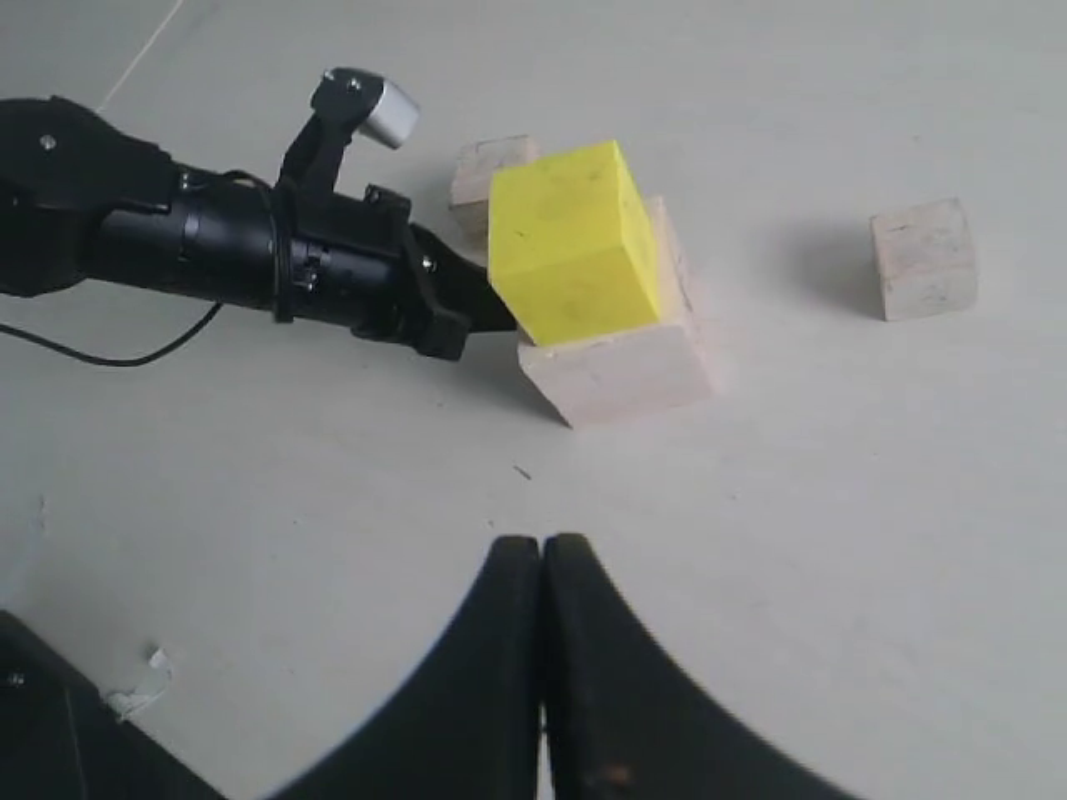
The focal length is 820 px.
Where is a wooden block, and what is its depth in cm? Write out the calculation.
Position in the image: (924, 250)
Edges: (918, 207), (934, 314)
Size in the image = √((934 − 918)² + (314 − 207)²) = 108 px
True size ≈ 5.3 cm
Distance = focal length × true size ÷ size in the image = 820 × 5.3 ÷ 108 = 40.2 cm
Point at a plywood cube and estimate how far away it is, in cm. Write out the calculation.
Position in the image: (484, 157)
Edges: (459, 222), (509, 138)
Size in the image = √((509 − 459)² + (222 − 138)²) = 98 px
True size ≈ 6.2 cm
Distance = focal length × true size ÷ size in the image = 820 × 6.2 ÷ 98 = 51.9 cm
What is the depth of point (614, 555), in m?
0.415
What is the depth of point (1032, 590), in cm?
33.9
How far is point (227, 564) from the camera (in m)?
0.510
